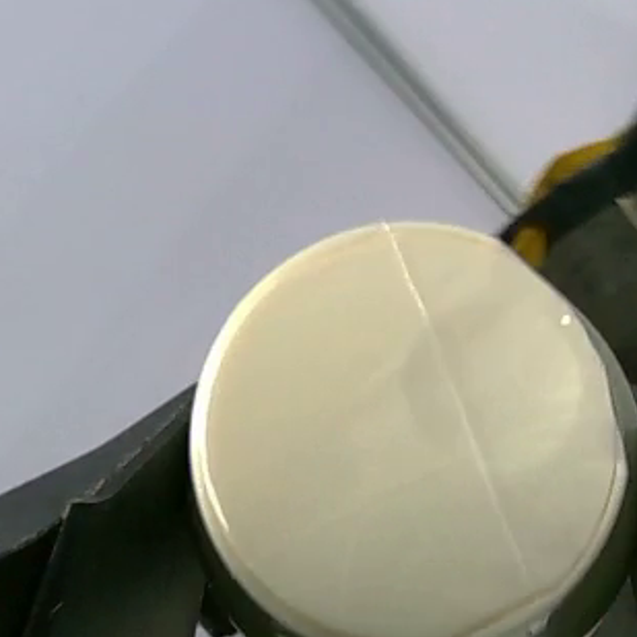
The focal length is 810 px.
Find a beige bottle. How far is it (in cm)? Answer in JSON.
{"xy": [409, 433], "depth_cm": 10.5}
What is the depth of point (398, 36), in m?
0.92
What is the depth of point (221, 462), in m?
0.10
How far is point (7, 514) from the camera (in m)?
0.09
